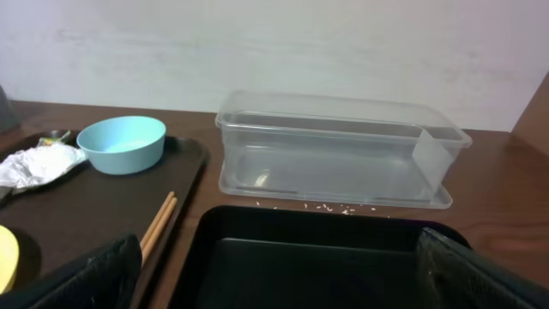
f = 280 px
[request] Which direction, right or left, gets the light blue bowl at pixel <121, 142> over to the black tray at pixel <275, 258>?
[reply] Right
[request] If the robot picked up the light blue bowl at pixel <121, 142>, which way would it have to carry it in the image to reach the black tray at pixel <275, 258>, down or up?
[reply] Down
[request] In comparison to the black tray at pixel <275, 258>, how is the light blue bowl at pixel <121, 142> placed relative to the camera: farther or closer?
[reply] Farther
